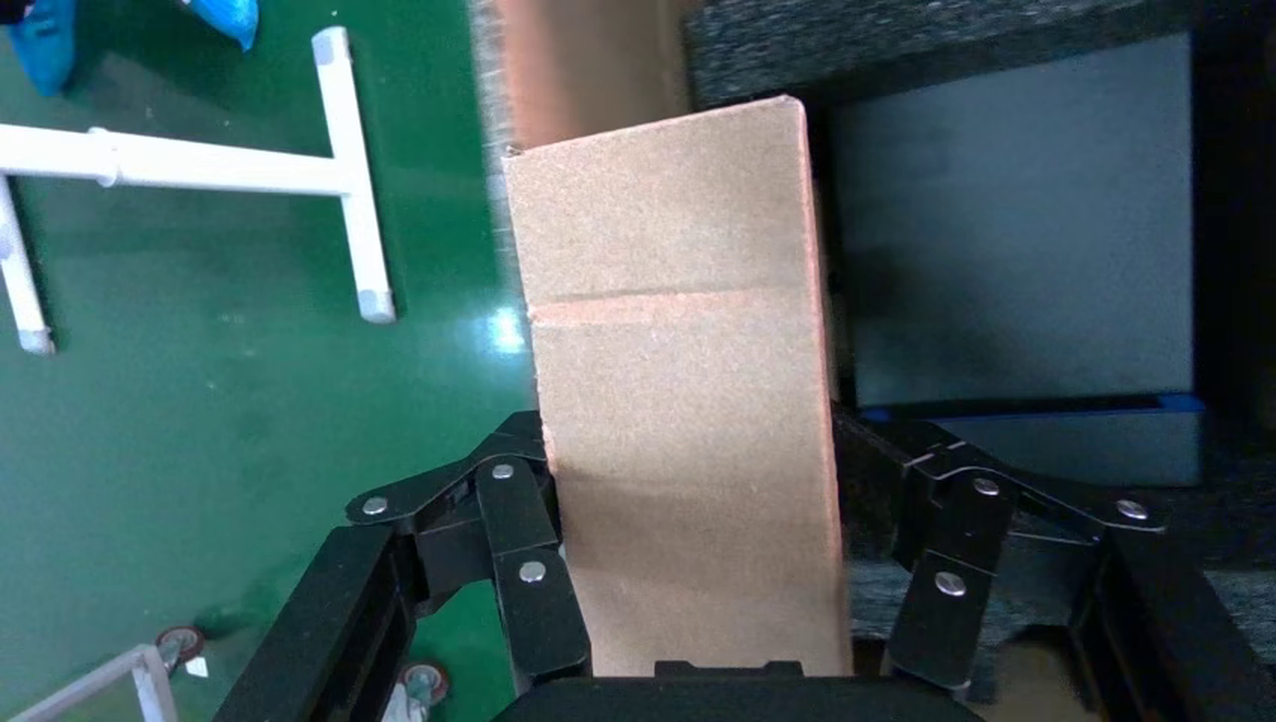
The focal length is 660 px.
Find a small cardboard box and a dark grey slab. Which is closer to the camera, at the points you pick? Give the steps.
Small cardboard box: pixel (677, 393), depth ≈ 12.1 cm
Dark grey slab: pixel (1025, 226), depth ≈ 32.9 cm
Compare the depths: 12.1 < 32.9
Closer to the camera: small cardboard box
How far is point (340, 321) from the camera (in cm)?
124.4
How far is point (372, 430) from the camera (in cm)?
130.2
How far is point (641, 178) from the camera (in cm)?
11.6
